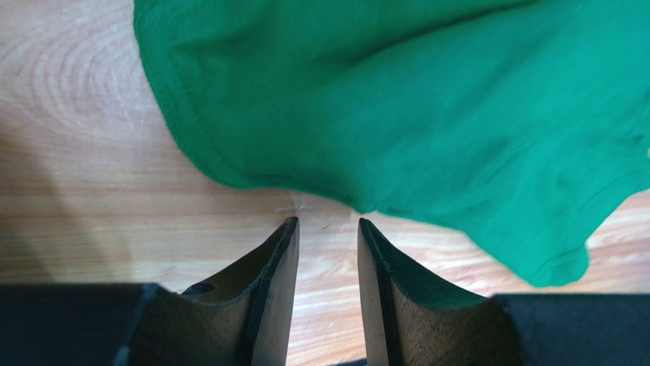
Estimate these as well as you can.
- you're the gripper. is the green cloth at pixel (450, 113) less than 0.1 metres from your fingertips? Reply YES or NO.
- YES
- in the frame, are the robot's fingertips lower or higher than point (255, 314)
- higher
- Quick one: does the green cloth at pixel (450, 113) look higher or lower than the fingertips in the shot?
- higher
